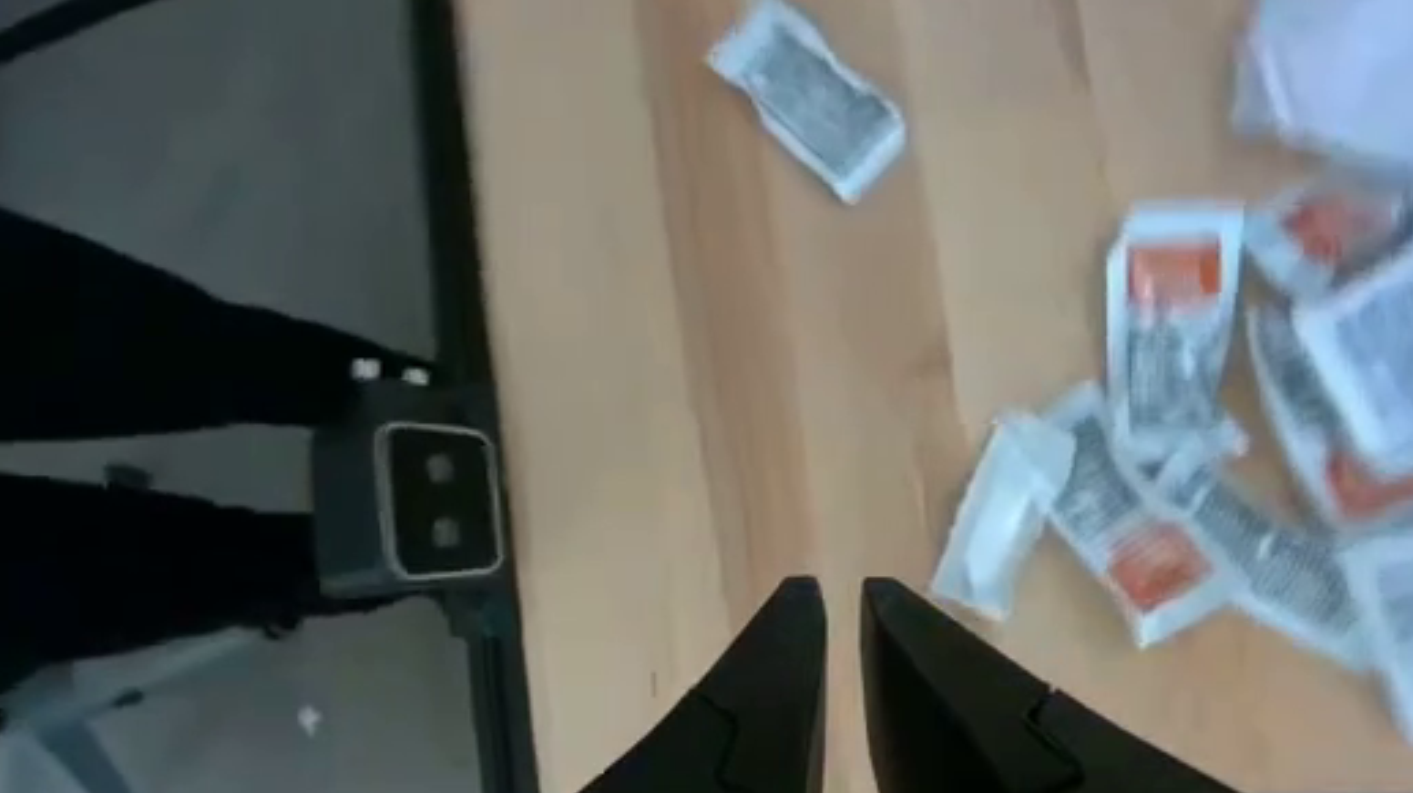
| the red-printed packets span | 6.8 cm. |
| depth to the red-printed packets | 22.3 cm. |
